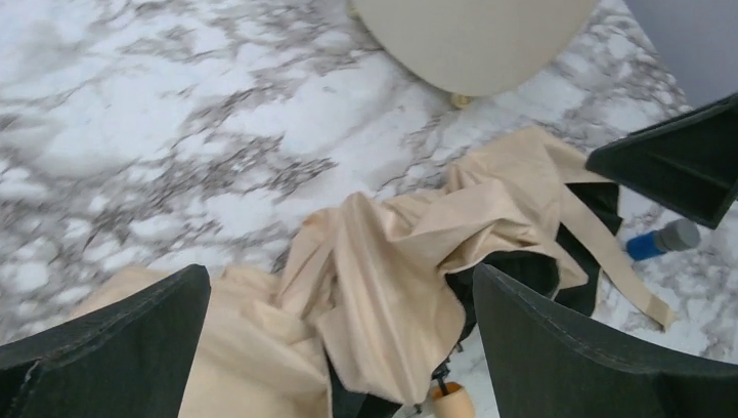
Q: what is distance of the surface at column 169, row 365 to the camera
(in centimeters)
A: 11.5 cm
Q: The surface at column 344, row 348 from the surface at column 146, row 57, distance? (in centimeters)
A: 31.6 cm
Q: Which is at less depth: the surface at column 309, row 200 or the surface at column 344, row 348?
A: the surface at column 344, row 348
Q: The surface at column 551, row 169 is how far from the camera? (in centimeters)
A: 46.7 cm
